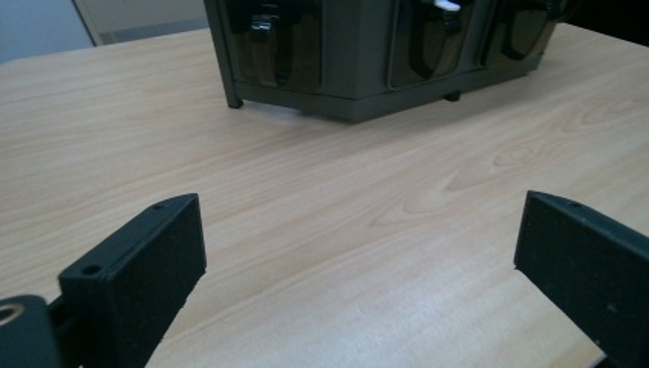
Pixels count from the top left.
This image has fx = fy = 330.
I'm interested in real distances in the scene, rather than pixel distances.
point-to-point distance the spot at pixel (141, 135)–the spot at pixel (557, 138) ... 368mm.
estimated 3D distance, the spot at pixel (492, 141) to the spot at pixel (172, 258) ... 279mm.
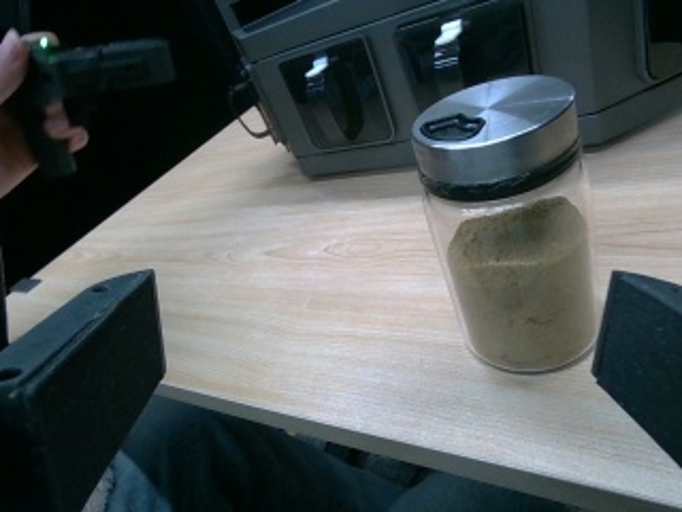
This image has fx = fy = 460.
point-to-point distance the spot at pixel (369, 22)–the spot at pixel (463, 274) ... 264mm.
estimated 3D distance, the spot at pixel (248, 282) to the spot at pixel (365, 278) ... 115mm.
